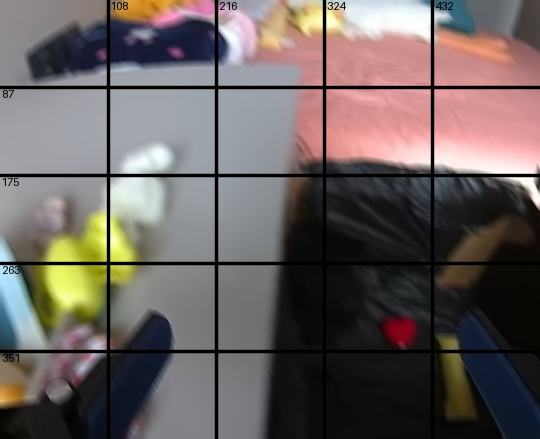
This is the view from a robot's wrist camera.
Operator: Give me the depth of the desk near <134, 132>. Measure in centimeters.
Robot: 31.4
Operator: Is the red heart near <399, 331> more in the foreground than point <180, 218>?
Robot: No
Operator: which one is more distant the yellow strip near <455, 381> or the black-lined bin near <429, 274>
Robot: black-lined bin
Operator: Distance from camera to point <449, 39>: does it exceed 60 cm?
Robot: Yes
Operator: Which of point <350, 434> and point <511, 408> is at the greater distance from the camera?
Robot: point <350, 434>
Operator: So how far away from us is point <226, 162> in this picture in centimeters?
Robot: 27.7
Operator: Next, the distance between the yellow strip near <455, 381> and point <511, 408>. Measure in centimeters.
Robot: 41.8
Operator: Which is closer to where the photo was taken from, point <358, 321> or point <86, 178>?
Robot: point <86, 178>
